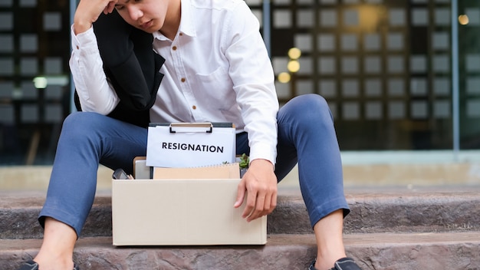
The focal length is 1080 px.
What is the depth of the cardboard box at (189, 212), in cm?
236.5
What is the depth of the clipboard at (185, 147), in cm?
250.1
